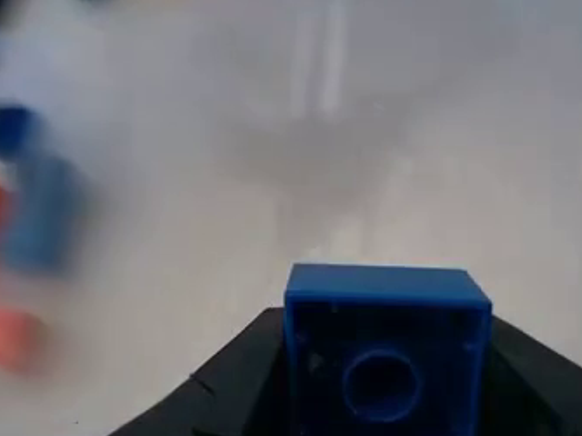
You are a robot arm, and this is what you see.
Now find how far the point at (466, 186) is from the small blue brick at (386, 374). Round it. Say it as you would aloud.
Nine inches.

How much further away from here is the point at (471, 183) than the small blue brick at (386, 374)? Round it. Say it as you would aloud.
Nine inches.

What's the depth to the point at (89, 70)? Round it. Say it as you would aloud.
Seventeen inches.

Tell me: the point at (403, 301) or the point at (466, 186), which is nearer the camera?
The point at (403, 301).

